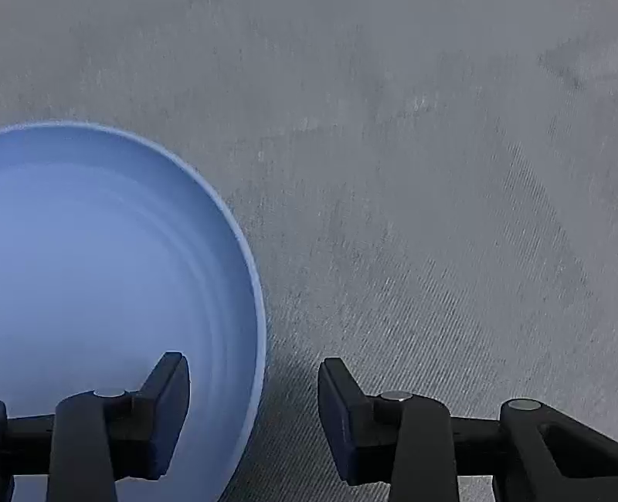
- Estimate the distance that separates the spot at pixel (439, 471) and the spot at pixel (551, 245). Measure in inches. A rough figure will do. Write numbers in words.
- Six inches.
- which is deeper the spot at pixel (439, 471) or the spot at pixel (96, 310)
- The spot at pixel (96, 310).
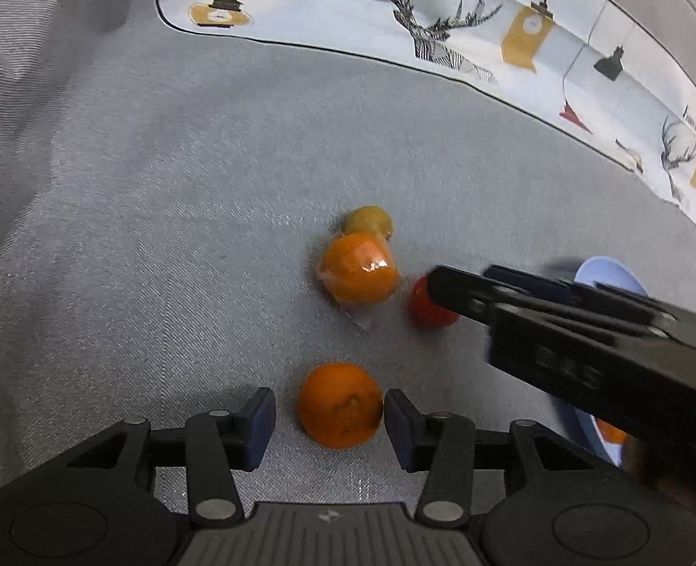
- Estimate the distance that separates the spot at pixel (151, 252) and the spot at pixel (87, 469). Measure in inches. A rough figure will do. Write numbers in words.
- Six inches.
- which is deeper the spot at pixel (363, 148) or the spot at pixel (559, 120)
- The spot at pixel (559, 120).
